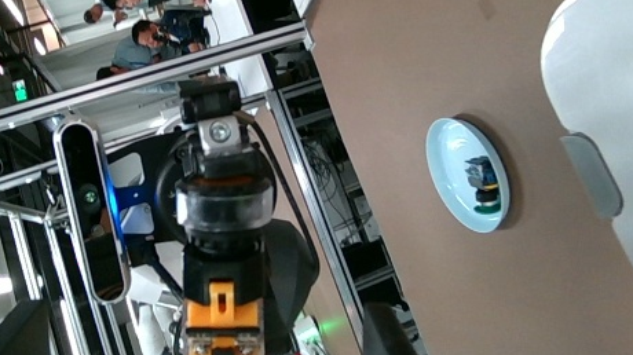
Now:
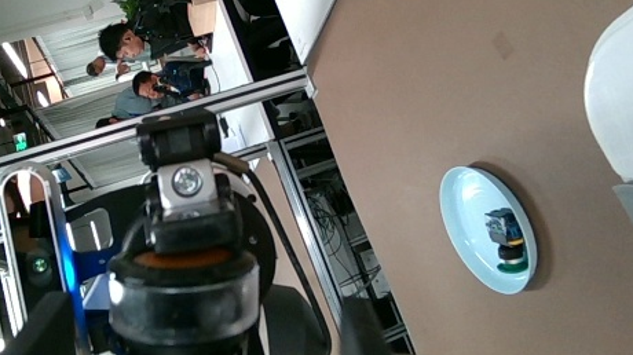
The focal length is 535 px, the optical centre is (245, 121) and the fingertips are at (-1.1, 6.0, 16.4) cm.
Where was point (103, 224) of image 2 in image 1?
[136, 166]
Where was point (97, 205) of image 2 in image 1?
[131, 150]
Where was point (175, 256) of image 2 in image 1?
[217, 180]
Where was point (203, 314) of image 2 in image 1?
[240, 213]
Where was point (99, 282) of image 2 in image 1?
[133, 212]
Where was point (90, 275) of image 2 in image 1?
[125, 206]
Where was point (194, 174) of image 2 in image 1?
[225, 126]
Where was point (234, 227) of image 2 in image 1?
[256, 162]
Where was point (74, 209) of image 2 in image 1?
[113, 153]
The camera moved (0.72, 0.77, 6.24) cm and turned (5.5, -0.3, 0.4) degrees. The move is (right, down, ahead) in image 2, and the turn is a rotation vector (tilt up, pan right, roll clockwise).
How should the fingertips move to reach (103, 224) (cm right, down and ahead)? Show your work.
Match in image 1: (136, 166)
Lens distortion: small
Corrected for the turn = (136, 166) rotated by (-5.5, 0.3, -0.4) degrees = (138, 219)
Disparity in x = 138 - 103 = 35 px
Pixels from centre = 138 - 245 = -107 px
Depth = (focal length * move right - pixels from centre * move ahead) / disparity = (535 * 0.72 - (-107) * 6.24) / 35 = (385.2 - (-667.68)) / 35 = 1052.88 / 35 = 30.1 cm
Right of the camera = (x - centre x) * depth / focal length = (103 - 245) * 30.1 / 535 = -8.0 cm
Down from the camera = (y - centre y) * depth / focal length = (224 - 121) * 30.1 / 535 = 5.8 cm
From the fingertips = (right, down, depth) - fingertips = (-8.0, 5.8, 30.1) - (-1.1, 6.0, 16.4) = (-6.9, -0.2, 13.7) cm
Is that point where the fingertips would close? no
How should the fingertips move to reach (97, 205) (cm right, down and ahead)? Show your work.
Match in image 1: (131, 150)
Lens distortion: small
Corrected for the turn = (131, 150) rotated by (-5.5, 0.3, -0.4) degrees = (133, 203)
Disparity in x = 133 - 97 = 36 px
Pixels from centre = 133 - 245 = -112 px
Depth = (focal length * move right - pixels from centre * move ahead) / disparity = (535 * 0.72 - (-112) * 6.24) / 36 = (385.2 - (-698.88)) / 36 = 1084.08 / 36 = 30.1 cm
Right of the camera = (x - centre x) * depth / focal length = (97 - 245) * 30.1 / 535 = -8.3 cm
Down from the camera = (y - centre y) * depth / focal length = (205 - 121) * 30.1 / 535 = 4.7 cm
From the fingertips = (right, down, depth) - fingertips = (-8.3, 4.7, 30.1) - (-1.1, 6.0, 16.4) = (-7.2, -1.3, 13.7) cm
Is that point where the fingertips would close? no
